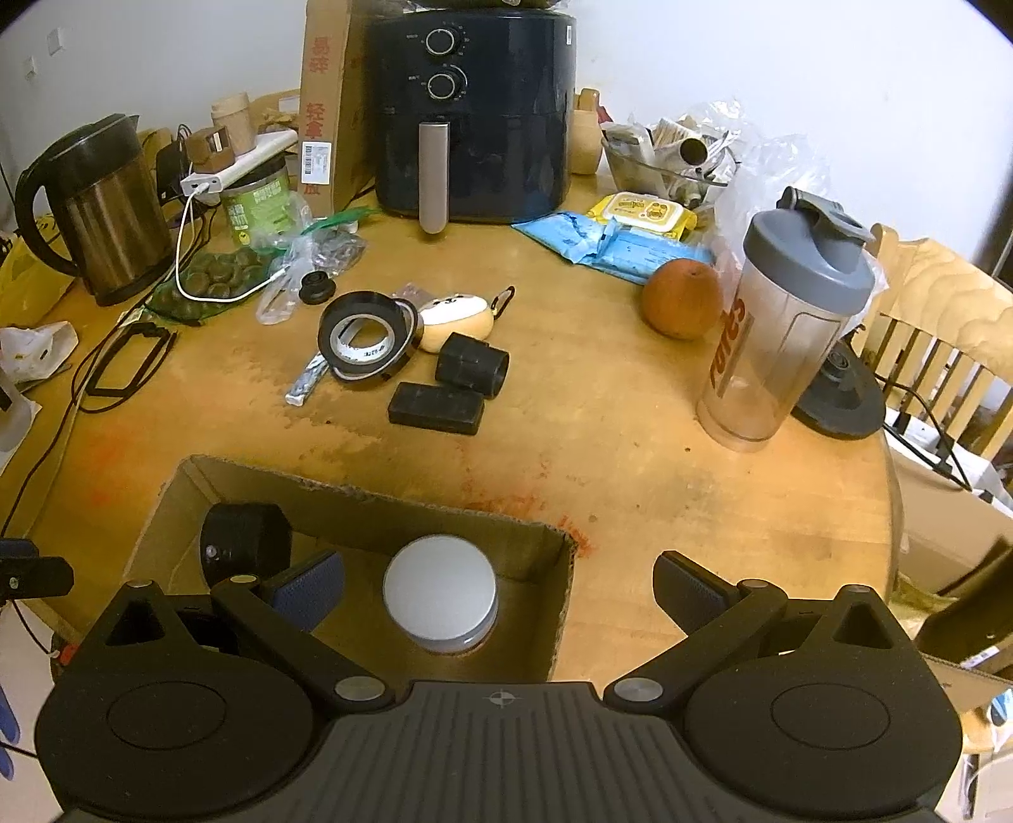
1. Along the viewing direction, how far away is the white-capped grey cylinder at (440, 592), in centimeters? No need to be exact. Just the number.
21
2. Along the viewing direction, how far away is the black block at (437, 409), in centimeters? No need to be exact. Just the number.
35
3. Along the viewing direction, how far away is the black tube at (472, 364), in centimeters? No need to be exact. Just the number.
35
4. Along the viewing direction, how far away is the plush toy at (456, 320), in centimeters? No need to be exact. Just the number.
38
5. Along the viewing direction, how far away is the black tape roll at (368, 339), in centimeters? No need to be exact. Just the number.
42
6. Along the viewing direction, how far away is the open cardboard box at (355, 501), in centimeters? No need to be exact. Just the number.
24
